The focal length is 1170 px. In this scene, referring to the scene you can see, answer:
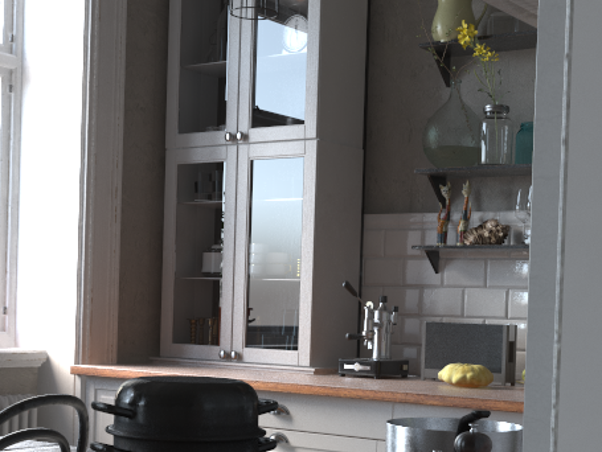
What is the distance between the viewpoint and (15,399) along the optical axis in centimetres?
464

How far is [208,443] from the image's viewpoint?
1.29 metres

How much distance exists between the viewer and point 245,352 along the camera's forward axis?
4790mm

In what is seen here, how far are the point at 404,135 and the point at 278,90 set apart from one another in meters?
0.55

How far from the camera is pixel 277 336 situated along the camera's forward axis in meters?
4.72

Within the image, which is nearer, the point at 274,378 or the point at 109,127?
the point at 274,378

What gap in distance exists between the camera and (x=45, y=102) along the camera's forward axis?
4.94 m

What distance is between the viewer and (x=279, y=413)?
4080 millimetres

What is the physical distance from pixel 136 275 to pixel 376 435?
1.60 metres

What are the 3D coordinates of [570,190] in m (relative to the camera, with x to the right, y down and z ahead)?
(0.18, -0.02, 0.80)

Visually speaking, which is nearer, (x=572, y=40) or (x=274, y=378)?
(x=572, y=40)

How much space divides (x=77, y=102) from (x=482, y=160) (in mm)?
1655

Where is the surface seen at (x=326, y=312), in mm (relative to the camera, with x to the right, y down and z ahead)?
(101, 349, 4693)

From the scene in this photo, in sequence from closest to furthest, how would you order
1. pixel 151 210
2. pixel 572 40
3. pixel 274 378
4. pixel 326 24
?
pixel 572 40 → pixel 274 378 → pixel 326 24 → pixel 151 210

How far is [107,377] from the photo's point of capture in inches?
179

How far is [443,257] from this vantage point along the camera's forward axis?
15.4 feet

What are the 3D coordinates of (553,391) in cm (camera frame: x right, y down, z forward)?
(17, 11, 80)

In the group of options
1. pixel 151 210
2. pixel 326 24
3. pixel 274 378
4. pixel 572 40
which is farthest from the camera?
pixel 151 210

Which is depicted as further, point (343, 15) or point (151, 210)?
point (151, 210)

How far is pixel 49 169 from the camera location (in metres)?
4.90

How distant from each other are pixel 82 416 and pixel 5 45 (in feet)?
9.05

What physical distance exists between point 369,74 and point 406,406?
1726 mm

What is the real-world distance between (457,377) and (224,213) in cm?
135
